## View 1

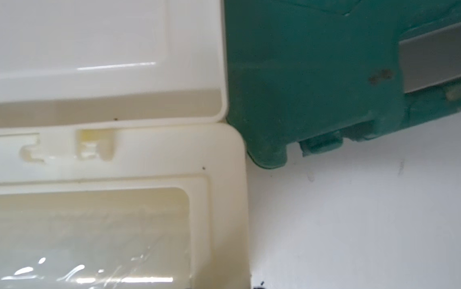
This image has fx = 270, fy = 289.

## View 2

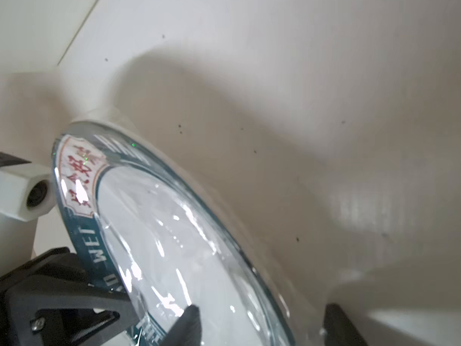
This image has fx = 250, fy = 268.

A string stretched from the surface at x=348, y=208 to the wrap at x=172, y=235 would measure 3.3 inches.
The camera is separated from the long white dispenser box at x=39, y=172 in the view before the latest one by 3.6 inches.
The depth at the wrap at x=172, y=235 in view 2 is 5.0 inches.
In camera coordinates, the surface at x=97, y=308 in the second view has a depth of 7.7 inches.
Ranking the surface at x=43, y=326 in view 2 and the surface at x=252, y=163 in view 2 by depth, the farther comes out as the surface at x=43, y=326 in view 2.
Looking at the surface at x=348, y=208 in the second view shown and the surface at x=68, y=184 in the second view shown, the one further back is the surface at x=68, y=184 in the second view shown.
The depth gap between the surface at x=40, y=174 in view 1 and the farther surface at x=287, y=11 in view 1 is 1.2 inches.
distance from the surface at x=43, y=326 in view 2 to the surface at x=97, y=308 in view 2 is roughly 1.5 inches
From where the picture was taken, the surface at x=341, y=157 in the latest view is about 2.9 inches away.
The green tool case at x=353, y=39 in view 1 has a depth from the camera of 4.8 inches.
